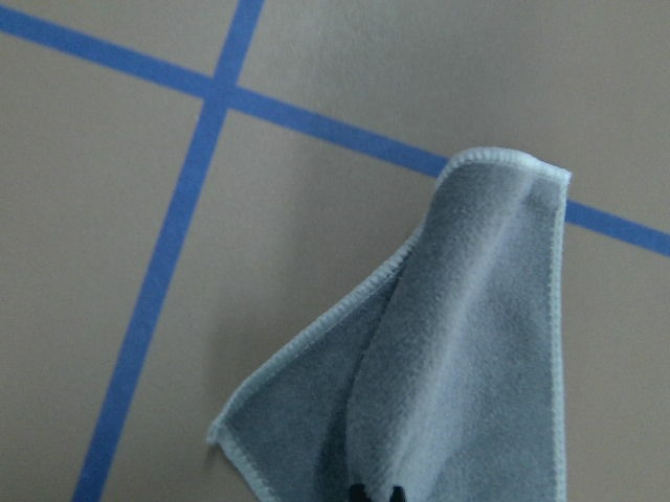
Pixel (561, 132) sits 0.22 metres from the camera.
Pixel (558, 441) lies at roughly 0.21 metres from the camera.
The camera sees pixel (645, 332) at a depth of 0.22 metres.
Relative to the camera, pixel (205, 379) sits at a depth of 0.19 metres.
